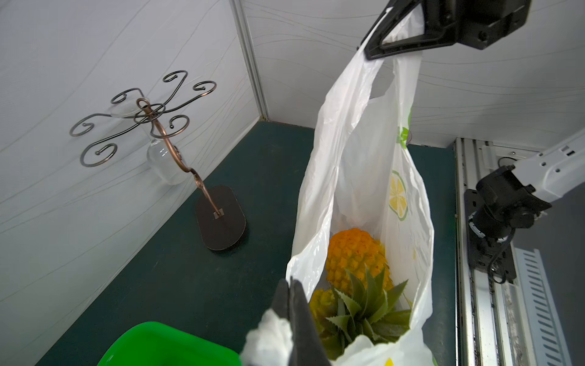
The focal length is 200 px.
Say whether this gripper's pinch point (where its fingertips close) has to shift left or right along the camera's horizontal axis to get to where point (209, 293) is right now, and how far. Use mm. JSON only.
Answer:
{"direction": "left", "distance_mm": 177}

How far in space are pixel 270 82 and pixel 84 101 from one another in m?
0.564

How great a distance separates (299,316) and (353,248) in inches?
11.32

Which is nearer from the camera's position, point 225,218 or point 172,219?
point 225,218

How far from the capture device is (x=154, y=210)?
0.578m

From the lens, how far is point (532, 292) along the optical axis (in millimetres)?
370

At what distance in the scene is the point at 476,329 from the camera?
353mm

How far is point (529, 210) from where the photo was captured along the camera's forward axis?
1.108ft

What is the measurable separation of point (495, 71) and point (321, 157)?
1.998 feet

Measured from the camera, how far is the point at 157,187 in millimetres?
574

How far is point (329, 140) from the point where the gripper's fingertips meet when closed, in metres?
0.136

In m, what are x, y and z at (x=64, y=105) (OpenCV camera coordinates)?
(-0.412, -0.123, 0.374)

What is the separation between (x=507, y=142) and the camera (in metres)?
0.592

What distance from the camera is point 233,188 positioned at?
2.145ft

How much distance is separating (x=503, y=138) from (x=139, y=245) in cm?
106.4

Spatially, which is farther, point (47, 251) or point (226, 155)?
point (226, 155)

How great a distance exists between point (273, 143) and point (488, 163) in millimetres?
645

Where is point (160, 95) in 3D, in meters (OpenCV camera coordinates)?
(-0.331, -0.196, 0.528)

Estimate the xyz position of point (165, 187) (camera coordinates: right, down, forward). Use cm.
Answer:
(-35.9, 3.0, 59.5)

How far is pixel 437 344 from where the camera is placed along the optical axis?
1.137 ft

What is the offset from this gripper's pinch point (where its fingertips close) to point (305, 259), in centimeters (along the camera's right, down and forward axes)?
(1.2, 0.8, 6.1)

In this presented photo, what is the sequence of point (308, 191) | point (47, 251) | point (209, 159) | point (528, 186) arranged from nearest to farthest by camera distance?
point (308, 191) < point (528, 186) < point (47, 251) < point (209, 159)

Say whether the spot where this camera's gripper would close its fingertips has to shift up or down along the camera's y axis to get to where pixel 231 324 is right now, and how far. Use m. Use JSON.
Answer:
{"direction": "down", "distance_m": 0.228}

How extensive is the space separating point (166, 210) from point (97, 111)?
0.294 metres

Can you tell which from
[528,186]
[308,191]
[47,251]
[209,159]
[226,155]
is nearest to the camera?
[308,191]

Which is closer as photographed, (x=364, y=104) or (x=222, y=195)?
(x=364, y=104)

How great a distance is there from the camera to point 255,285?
45.3cm
